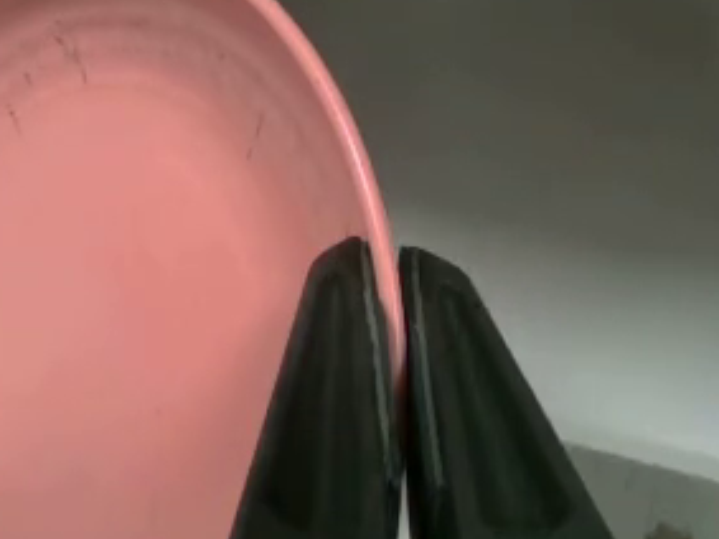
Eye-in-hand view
In this image, the depth of the spot at 692,471 is roughly 0.287 m.
Between the spot at 677,207 and the spot at 387,41, the greater distance from the camera belongs to the spot at 387,41.
Going straight from the spot at 54,522 to the spot at 692,471 covers 0.216 m.
Between the spot at 684,357 and the spot at 641,204, the object deeper in the scene is the spot at 641,204.
The distance from the camera to the spot at 16,400 is 0.173 m.
The depth of the spot at 54,522 is 0.164 m.
The segment joining the spot at 641,204 and the spot at 387,41 has a length of 0.161 m.
The spot at 684,357 and the spot at 677,207 sit about 0.081 m from each other.
